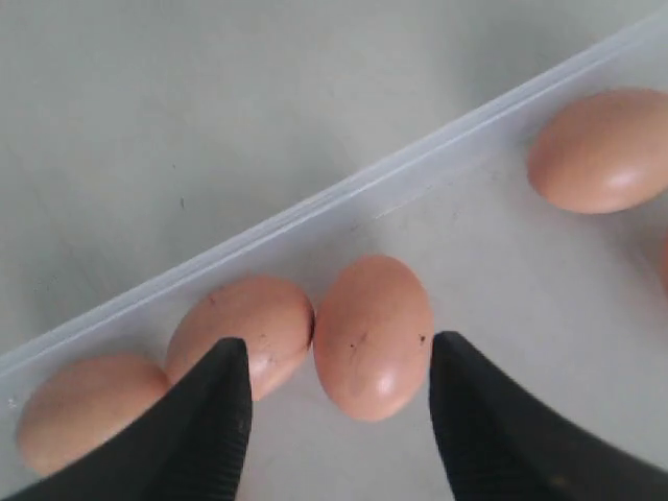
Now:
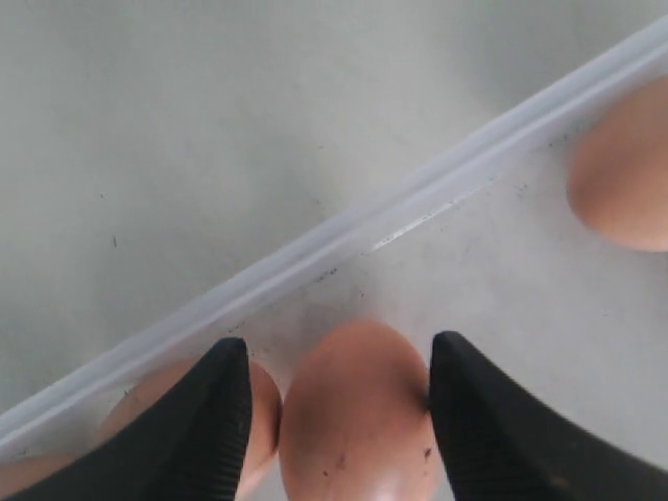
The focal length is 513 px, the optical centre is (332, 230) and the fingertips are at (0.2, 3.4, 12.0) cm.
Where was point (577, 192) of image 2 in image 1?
[534, 171]
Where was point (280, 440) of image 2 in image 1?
[314, 335]
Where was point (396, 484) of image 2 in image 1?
[400, 355]
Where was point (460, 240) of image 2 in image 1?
[449, 208]
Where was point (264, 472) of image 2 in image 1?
[300, 361]
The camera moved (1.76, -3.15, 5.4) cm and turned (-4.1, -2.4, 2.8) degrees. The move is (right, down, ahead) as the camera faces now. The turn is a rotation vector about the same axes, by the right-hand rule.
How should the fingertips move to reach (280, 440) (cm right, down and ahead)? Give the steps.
In image 1: (314, 335)
Lens distortion: small
With the camera's turn undone = (314, 335) rotated by (4.1, 2.4, -2.8) degrees = (340, 297)
Shift in y = 297 - 440 = -143 px
Pixels from centre = 297 - 230 = 67 px
Depth = (focal length * move down - pixels from centre * move ahead) / shift = (513 * (-3.15) - 67 * 5.4) / (-143) = (-1615.95 - 361.8) / (-143) = -1977.75 / (-143) = 13.8 cm
Right of the camera = (x - centre x) * depth / focal length = (280 - 332) * 13.8 / 513 = -1.4 cm
Down from the camera = (y - centre y) * depth / focal length = (440 - 230) * 13.8 / 513 = 5.6 cm
From the fingertips = (right, down, depth) - fingertips = (-1.4, 5.6, 13.8) - (0.2, 3.4, 12.0) = (-1.6, 2.2, 1.8) cm
Between the fingers? no
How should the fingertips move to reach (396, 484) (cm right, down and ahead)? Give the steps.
In image 1: (400, 355)
Lens distortion: small
With the camera's turn undone = (400, 355) rotated by (4.1, 2.4, -2.8) degrees = (426, 313)
Shift in y = 313 - 484 = -171 px
Pixels from centre = 313 - 230 = 83 px
Depth = (focal length * move down - pixels from centre * move ahead) / shift = (513 * (-3.15) - 83 * 5.4) / (-171) = (-1615.95 - 448.2) / (-171) = -2064.15 / (-171) = 12.1 cm
Right of the camera = (x - centre x) * depth / focal length = (396 - 332) * 12.1 / 513 = 1.5 cm
Down from the camera = (y - centre y) * depth / focal length = (484 - 230) * 12.1 / 513 = 6.0 cm
From the fingertips = (right, down, depth) - fingertips = (1.5, 6.0, 12.1) - (0.2, 3.4, 12.0) = (1.3, 2.6, 0.1) cm
Between the fingers? no
